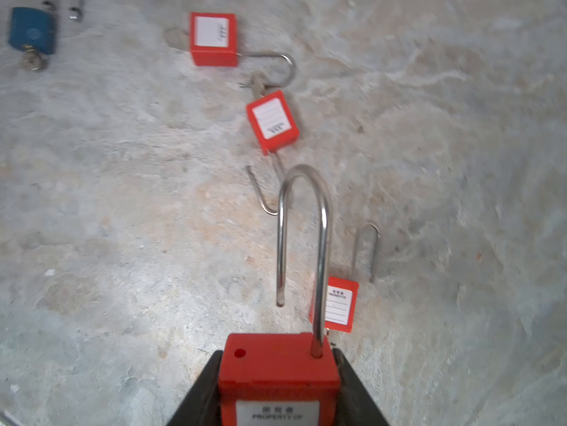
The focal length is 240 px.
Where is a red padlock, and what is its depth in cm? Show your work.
Pixel: (213, 31)
Edge pixels: (190, 39), (236, 40)
Size in pixels = √((236 − 190)² + (40 − 39)²) = 46 px
Actual size ≈ 4.5 cm
Distance = focal length × actual size / size in pixels = 240 × 4.5 / 46 = 23.5 cm
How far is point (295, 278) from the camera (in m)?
0.248
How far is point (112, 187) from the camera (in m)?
0.248
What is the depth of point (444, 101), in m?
0.258
